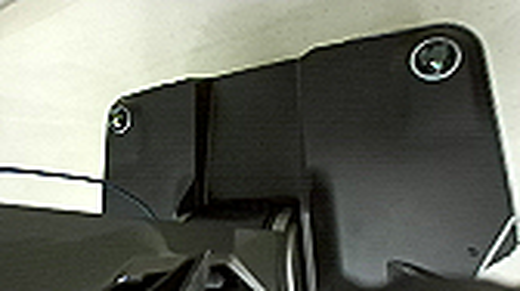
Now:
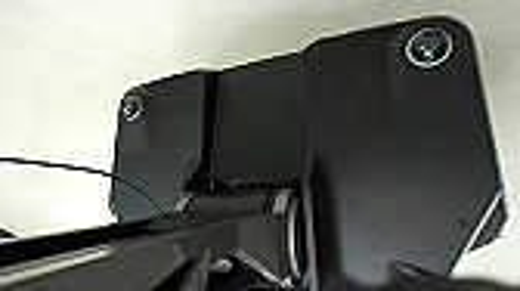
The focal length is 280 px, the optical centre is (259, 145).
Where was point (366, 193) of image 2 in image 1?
[369, 215]
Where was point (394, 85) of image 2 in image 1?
[398, 99]
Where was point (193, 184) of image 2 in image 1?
[187, 204]
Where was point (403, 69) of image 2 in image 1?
[408, 82]
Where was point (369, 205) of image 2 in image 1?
[372, 229]
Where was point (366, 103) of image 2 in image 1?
[368, 118]
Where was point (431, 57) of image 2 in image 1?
[439, 69]
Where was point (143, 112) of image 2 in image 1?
[133, 124]
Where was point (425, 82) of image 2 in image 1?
[432, 96]
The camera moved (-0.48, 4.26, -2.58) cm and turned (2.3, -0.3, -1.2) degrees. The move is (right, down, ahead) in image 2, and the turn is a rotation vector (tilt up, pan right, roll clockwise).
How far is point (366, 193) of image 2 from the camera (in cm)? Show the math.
In image 1: (369, 215)
Lens distortion: small
Without the rotation = (369, 215) rotated by (-2.3, 0.3, 1.2) degrees = (370, 230)
Parallax in y = 230 - 193 = 37 px
Pixels from centre = 230 - 145 = 85 px
Depth = (focal length * move down - pixels from centre * move ahead) / parallax = (280 * 4.26 - 85 * (-2.58)) / 37 = (1192.8 - (-219.3)) / 37 = 1412.1 / 37 = 38.2 cm
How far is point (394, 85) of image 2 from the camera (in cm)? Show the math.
In image 1: (398, 99)
Lens distortion: small
Without the rotation = (398, 99) rotated by (-2.3, 0.3, 1.2) degrees = (400, 113)
Parallax in y = 113 - 85 = 28 px
Pixels from centre = 113 - 145 = -32 px
Depth = (focal length * move down - pixels from centre * move ahead) / parallax = (280 * 4.26 - (-32) * (-2.58)) / 28 = (1192.8 - 82.56) / 28 = 1110.24 / 28 = 39.7 cm
